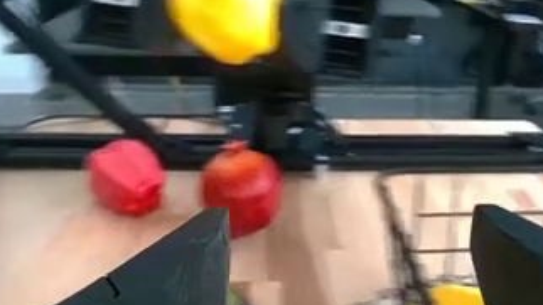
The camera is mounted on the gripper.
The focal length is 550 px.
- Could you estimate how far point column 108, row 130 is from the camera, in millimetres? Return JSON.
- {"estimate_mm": 756}
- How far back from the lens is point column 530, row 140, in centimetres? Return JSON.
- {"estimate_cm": 72.4}
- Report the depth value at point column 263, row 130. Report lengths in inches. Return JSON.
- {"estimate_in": 26.2}
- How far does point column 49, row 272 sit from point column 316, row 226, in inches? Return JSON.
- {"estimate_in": 9.8}
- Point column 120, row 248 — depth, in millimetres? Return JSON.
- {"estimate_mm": 520}
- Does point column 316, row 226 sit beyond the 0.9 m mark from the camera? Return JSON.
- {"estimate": false}
